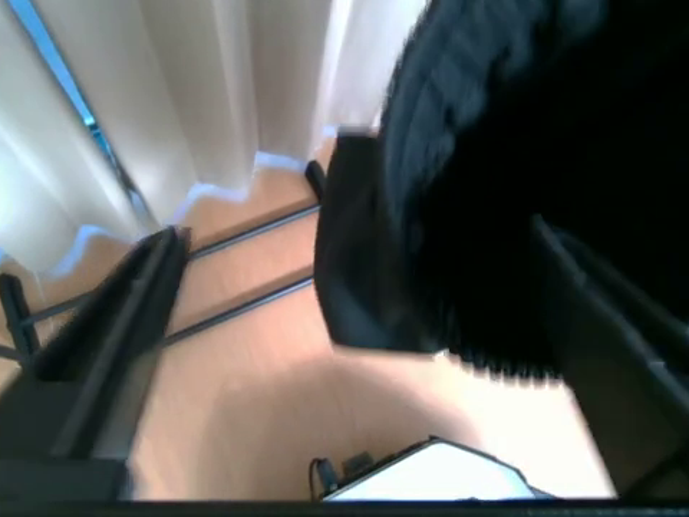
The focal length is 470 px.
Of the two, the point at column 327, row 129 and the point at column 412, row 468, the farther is the point at column 327, row 129.
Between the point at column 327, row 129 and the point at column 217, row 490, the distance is 0.91 metres.
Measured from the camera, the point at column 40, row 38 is 0.57 metres away.
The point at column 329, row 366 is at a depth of 1.09 metres.
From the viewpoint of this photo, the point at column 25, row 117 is 0.68 metres away.
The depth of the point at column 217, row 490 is 0.97 metres.
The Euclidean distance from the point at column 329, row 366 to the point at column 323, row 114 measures 0.58 metres.
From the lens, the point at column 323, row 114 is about 1.05 metres away.
